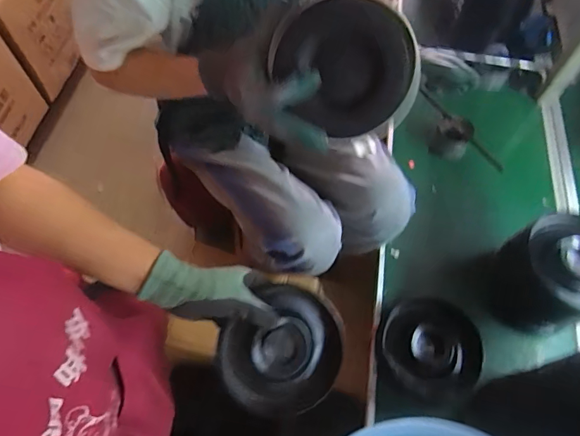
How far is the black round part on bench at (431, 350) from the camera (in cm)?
65.5
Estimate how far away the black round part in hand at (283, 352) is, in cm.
51.4
